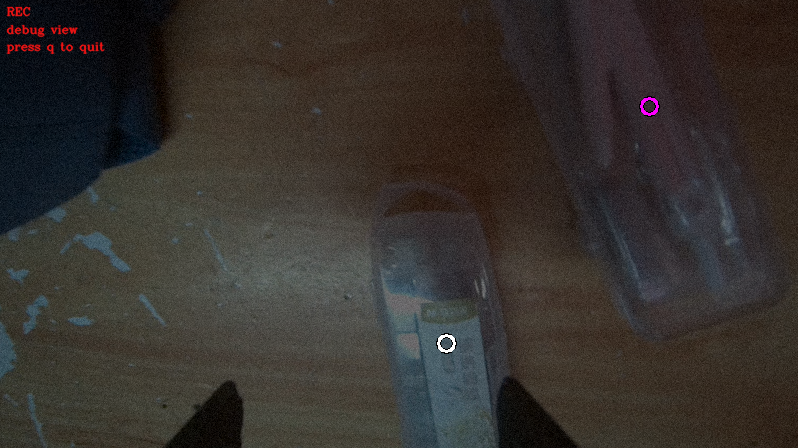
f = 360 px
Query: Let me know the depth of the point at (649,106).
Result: 11.0 cm
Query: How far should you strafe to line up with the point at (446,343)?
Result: right 3.0 cm
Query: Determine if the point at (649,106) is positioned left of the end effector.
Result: nope
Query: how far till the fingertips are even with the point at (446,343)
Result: 3.2 cm
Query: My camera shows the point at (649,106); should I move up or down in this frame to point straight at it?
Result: up
